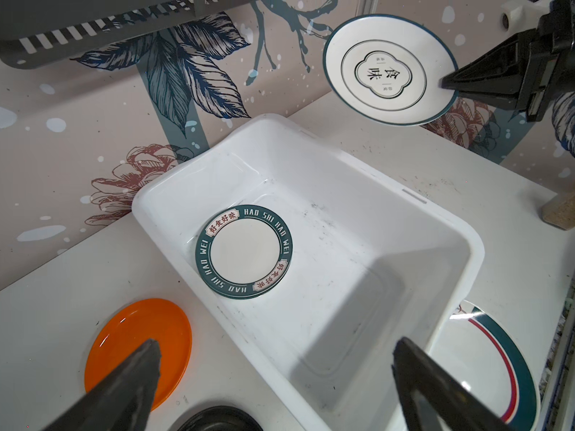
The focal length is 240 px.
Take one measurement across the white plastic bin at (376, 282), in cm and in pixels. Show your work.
Actual size ≈ 32.0 cm
Edge pixels: (232, 339), (413, 191)
Size in the image = √((413 − 232)² + (339 − 191)²) = 234 px
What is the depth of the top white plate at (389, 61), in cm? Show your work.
Actual size ≈ 17.9 cm
Edge pixels: (329, 38), (453, 100)
Size in the image = √((453 − 329)² + (100 − 38)²) = 139 px
Depth = focal length × actual size / size in the image = 240 × 17.9 / 139 = 30.9 cm
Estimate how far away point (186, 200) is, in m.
0.443
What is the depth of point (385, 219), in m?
0.412
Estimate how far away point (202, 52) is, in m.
0.488
